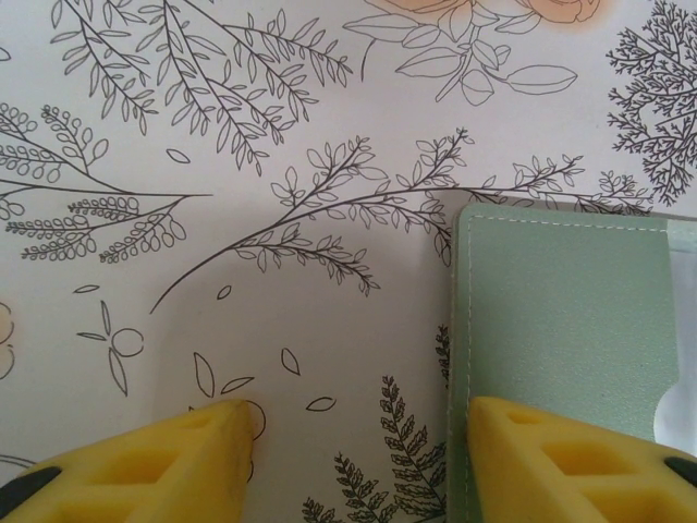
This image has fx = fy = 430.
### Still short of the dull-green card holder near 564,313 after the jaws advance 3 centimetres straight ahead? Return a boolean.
False

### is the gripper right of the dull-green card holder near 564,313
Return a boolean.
False

